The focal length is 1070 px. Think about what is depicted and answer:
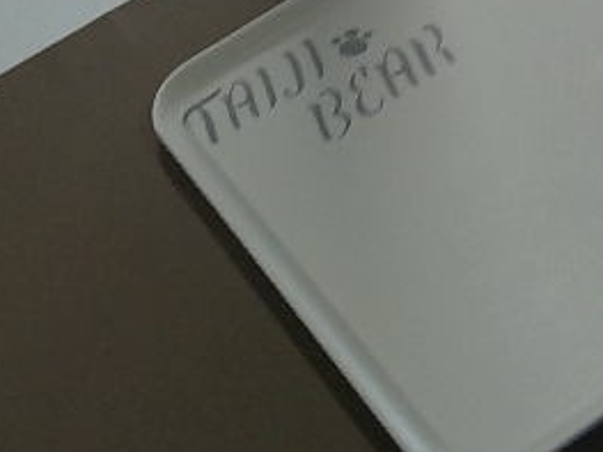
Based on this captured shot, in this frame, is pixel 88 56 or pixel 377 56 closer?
pixel 377 56

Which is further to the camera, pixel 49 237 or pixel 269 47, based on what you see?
pixel 269 47

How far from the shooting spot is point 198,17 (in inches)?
22.52

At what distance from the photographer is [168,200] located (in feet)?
1.652

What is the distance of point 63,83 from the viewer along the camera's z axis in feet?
1.860

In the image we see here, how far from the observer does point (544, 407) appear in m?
0.404

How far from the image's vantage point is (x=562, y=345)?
41.6cm

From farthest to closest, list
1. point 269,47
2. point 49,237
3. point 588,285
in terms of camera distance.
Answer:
point 269,47 > point 49,237 > point 588,285

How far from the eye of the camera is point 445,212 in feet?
1.520

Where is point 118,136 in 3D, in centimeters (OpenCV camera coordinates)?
(-9.3, -4.5, 53.4)

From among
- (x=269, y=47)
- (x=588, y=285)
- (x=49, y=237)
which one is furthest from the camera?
(x=269, y=47)

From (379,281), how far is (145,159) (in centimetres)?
14.2

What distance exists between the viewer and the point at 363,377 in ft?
1.378

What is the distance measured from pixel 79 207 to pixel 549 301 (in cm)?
22.5

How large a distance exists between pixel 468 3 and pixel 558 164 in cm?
10.9

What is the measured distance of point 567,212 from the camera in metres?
0.450

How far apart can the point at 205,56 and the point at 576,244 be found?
0.212 m

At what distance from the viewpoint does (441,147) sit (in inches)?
19.03

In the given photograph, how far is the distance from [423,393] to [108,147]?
0.210 m

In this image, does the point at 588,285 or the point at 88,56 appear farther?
the point at 88,56

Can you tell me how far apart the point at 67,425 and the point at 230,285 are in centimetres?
9.1

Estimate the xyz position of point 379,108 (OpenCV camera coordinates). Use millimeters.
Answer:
(37, -55, 504)

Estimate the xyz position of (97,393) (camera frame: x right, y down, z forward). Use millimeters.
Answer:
(-87, 71, 453)
